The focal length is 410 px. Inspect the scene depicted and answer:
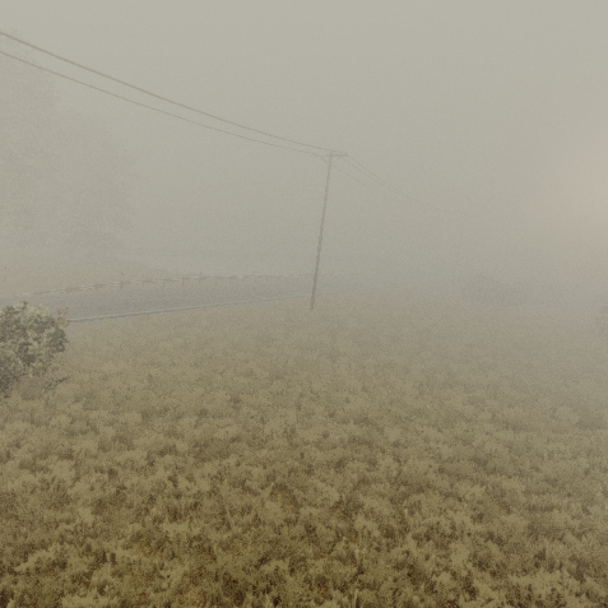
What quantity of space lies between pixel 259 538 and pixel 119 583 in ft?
8.17

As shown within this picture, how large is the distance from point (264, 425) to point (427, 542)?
16.7 ft

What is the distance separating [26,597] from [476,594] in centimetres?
701

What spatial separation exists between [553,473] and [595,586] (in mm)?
4023

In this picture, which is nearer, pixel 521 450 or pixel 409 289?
pixel 521 450

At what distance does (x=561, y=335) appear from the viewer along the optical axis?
105 ft

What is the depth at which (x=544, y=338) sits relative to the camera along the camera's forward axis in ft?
103

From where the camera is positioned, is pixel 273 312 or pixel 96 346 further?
pixel 273 312

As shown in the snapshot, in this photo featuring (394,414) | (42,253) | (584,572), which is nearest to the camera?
(584,572)

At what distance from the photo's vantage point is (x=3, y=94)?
28.4m

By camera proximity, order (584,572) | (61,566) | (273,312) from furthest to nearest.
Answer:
(273,312)
(584,572)
(61,566)

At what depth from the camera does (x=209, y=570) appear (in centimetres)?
754

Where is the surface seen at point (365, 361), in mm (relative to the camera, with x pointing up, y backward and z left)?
(-2608, -19479, -2819)

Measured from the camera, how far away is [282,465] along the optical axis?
10.1 meters

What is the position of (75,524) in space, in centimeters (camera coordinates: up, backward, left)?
(-396, -762, 414)

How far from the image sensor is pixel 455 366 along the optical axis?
20306mm

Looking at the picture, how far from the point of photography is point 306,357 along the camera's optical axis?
19305 millimetres

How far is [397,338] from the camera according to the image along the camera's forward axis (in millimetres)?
24613

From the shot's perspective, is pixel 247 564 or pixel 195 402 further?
pixel 195 402

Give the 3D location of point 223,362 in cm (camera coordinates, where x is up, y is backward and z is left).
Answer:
(-245, -1758, 346)

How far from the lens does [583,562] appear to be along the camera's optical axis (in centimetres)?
871
